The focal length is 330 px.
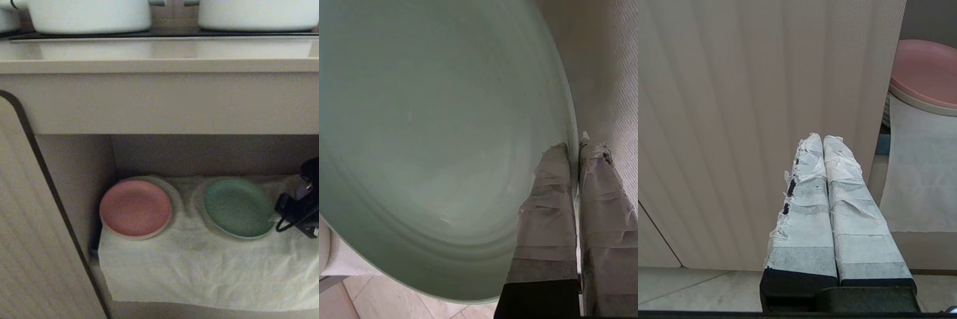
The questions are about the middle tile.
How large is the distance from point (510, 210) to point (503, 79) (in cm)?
7.5

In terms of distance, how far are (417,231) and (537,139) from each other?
0.118 meters

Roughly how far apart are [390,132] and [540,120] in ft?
0.363

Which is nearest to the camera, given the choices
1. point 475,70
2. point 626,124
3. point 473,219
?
point 626,124

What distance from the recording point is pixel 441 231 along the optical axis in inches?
8.96

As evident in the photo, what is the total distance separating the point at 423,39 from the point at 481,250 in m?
0.127

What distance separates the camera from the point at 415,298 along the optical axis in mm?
1357

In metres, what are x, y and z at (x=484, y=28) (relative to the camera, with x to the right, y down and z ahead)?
(0.003, -0.059, 0.153)

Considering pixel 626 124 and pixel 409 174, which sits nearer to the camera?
pixel 626 124

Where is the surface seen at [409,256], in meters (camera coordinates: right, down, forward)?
(-0.044, 0.064, 0.228)

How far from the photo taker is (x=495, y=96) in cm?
16.7

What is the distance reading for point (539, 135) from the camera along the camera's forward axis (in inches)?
6.08

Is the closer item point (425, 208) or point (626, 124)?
point (626, 124)

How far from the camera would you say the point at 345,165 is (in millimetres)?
239

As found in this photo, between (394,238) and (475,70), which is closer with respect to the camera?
(475,70)

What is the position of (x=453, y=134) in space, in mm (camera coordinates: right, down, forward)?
(-14, -15, 198)

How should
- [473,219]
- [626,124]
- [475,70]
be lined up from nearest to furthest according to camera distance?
[626,124] < [475,70] < [473,219]

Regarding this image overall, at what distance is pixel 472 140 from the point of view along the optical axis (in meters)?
0.191

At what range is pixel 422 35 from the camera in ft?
0.594

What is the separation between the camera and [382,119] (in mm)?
223

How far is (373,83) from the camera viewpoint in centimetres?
21.4

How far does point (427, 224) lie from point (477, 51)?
0.403ft
